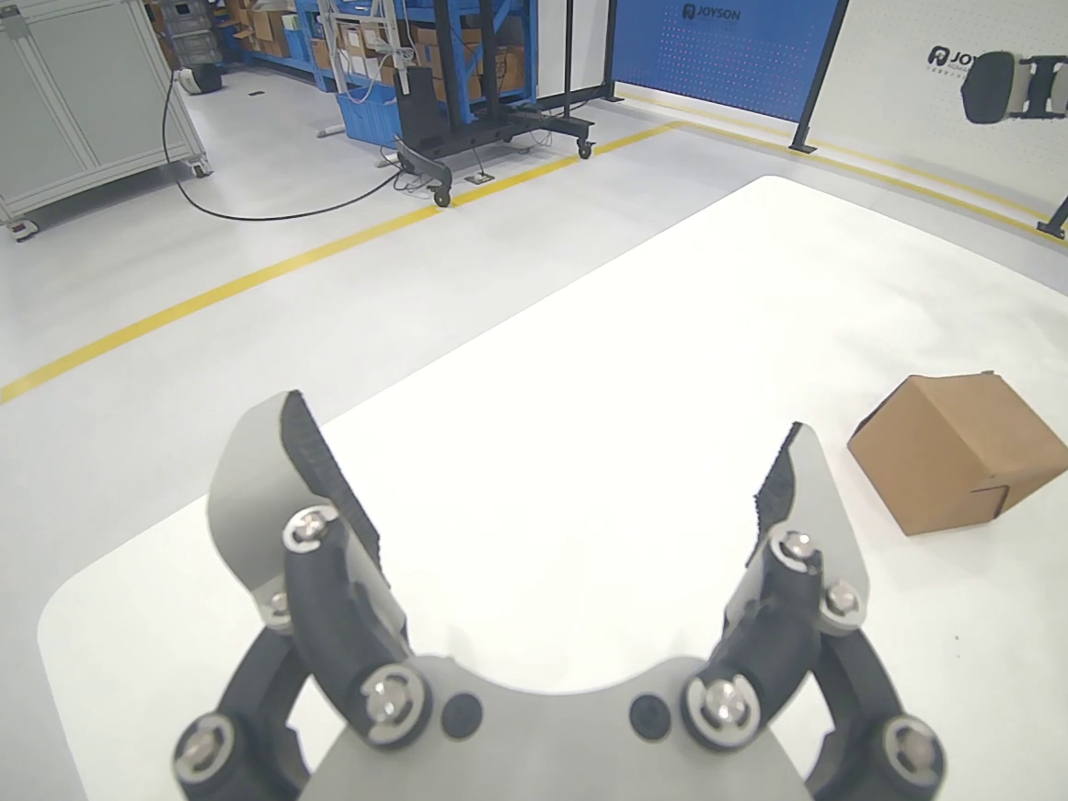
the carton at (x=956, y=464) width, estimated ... 11.2 centimeters
